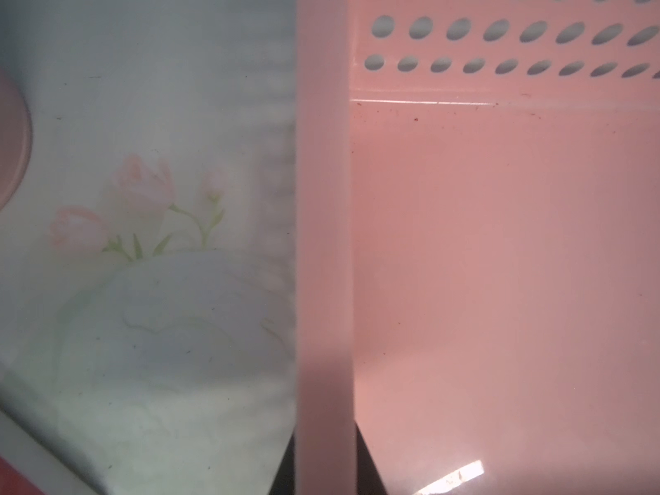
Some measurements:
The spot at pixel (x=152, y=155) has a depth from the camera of 129 millimetres.
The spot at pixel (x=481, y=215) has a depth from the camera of 128 millimetres.
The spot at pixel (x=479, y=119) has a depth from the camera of 132 millimetres.
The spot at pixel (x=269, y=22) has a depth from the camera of 141 millimetres.
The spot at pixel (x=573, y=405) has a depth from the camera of 120 millimetres.
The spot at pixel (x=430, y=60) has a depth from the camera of 115 millimetres.
